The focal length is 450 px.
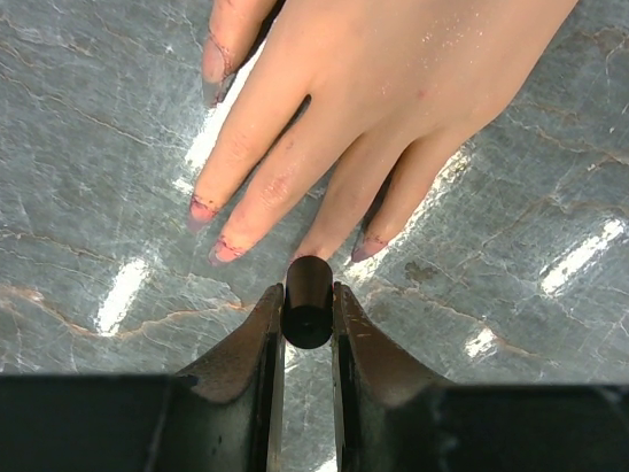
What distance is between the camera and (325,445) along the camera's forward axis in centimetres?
24.2

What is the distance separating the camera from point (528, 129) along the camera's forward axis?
161mm

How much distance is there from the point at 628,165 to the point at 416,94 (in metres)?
0.097

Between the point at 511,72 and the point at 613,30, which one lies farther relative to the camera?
the point at 613,30

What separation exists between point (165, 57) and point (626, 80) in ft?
0.521

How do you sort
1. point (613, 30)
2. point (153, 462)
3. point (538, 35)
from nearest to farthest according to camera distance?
point (153, 462) < point (538, 35) < point (613, 30)

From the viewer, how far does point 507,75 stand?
12.3 cm

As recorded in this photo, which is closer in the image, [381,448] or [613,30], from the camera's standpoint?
[381,448]

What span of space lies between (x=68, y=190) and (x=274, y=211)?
3.68 inches

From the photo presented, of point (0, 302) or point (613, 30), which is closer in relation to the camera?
point (613, 30)

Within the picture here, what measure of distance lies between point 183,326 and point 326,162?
4.58 inches

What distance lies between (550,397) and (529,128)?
0.149m

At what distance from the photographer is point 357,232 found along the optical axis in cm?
18.4

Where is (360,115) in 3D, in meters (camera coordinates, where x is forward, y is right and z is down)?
(0.131, 0.013, -0.035)

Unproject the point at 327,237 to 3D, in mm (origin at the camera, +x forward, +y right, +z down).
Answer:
(169, 5, 0)

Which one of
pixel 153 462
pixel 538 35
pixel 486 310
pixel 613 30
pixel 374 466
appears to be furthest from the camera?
pixel 486 310

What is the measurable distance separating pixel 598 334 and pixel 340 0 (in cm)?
17.9

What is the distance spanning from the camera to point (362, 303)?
7.84 inches

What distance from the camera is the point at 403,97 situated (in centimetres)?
12.5

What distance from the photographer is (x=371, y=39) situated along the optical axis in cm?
11.6

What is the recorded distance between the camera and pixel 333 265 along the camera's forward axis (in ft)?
0.629

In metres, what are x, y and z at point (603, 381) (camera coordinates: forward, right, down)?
(0.209, 0.136, 0.069)

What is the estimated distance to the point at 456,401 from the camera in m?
0.033
